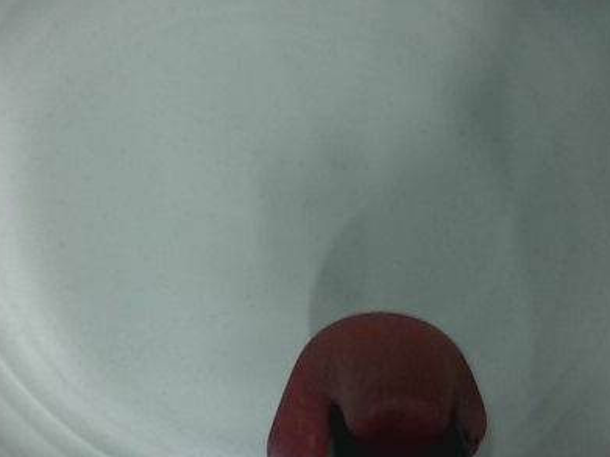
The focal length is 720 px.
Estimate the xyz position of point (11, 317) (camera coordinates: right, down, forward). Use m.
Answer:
(-0.076, 0.023, 0.193)

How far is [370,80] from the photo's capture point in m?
0.159

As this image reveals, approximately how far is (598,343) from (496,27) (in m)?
0.080

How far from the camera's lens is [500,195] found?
0.167m

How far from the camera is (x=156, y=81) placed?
0.164 m

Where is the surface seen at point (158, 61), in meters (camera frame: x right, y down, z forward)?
(-0.033, -0.037, 0.162)

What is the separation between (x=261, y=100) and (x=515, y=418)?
105mm

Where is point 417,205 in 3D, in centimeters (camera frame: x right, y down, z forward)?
(2.7, -0.6, 17.0)

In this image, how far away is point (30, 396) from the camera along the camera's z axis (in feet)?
0.661

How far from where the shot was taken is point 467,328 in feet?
0.600

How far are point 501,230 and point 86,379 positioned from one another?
117 mm

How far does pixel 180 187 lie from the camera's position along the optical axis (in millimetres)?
175

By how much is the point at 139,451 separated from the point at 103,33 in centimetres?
11.6

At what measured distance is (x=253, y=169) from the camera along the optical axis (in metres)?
0.171

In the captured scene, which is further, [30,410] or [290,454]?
[30,410]

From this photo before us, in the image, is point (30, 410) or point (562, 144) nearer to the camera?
point (562, 144)

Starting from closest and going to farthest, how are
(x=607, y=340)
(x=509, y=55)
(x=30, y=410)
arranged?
(x=509, y=55) < (x=607, y=340) < (x=30, y=410)

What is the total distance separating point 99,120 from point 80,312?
0.053 metres

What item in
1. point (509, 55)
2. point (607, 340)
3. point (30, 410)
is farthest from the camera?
point (30, 410)

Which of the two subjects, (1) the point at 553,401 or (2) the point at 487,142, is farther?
(1) the point at 553,401

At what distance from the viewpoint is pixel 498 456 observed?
0.195 meters

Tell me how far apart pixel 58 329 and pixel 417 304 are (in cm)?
9.4

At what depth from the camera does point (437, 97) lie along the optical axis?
0.520 feet
